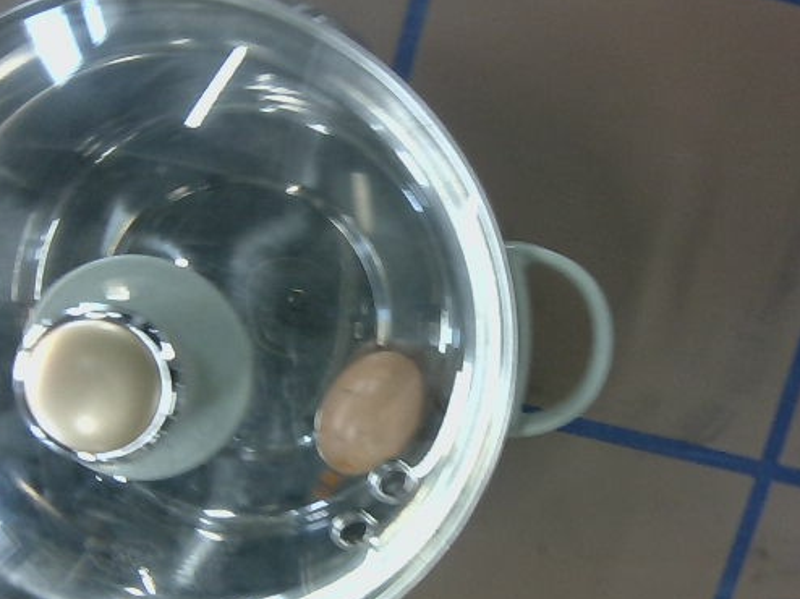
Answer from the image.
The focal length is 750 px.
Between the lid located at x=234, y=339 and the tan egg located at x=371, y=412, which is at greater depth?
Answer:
It would be the tan egg.
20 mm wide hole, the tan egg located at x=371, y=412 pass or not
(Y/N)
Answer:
N
